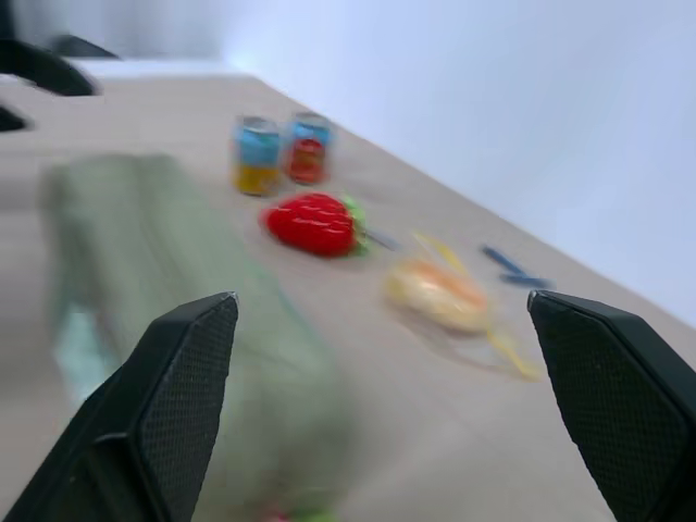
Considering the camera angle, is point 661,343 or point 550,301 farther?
point 550,301

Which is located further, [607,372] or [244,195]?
[244,195]

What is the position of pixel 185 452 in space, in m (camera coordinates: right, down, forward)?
(-0.026, 0.032, 0.071)

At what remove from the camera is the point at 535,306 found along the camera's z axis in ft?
0.328

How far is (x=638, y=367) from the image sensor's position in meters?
0.066

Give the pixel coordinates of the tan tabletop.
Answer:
(456,436)

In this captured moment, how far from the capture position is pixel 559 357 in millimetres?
89

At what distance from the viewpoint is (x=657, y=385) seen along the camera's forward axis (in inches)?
2.46

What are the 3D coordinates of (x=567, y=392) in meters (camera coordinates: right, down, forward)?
(0.045, 0.026, 0.086)

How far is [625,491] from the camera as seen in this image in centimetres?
6.9

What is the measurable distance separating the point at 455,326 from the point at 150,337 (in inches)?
14.95

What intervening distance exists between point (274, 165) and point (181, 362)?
1.662 ft

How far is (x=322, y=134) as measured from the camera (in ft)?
1.978

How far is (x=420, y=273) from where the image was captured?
42.2 cm

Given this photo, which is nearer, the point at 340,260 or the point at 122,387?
the point at 122,387

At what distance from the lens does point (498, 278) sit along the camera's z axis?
52.0cm

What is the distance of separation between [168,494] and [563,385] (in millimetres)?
76

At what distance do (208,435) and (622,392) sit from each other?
0.073 meters
